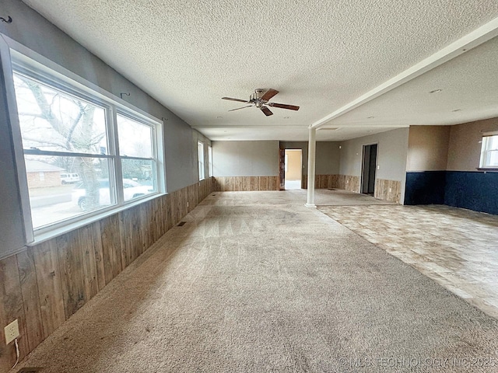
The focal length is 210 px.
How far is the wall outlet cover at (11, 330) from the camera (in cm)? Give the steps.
Edges: (16, 318), (6, 344)
Actual size ≈ 17.7 cm
Size in pixels = √((16 − 6)² + (344 − 318)²) = 28 px
Depth = focal length × actual size ÷ size in pixels = 210 × 17.7 ÷ 28 = 132.8 cm
